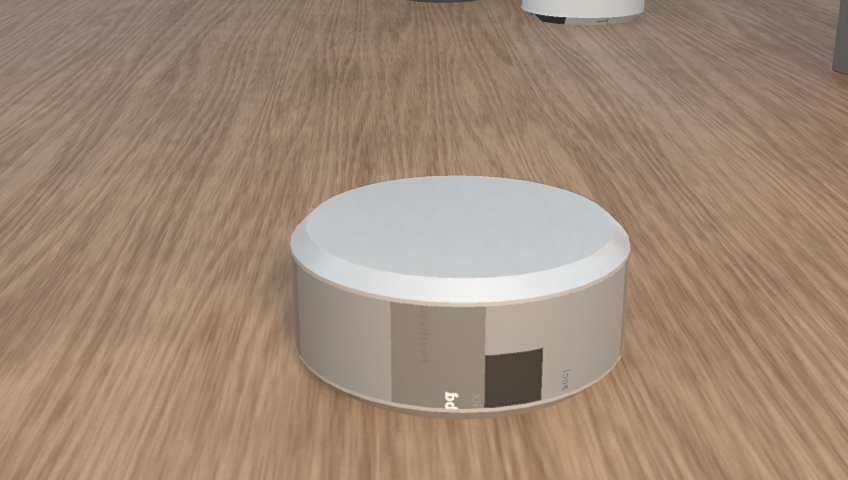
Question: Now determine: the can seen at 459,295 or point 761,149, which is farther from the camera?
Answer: Point 761,149

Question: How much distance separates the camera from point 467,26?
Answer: 76.1 cm

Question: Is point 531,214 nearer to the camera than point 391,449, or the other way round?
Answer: Point 391,449

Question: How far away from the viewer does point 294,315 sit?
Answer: 27.9 cm

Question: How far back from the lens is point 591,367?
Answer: 26.1 cm

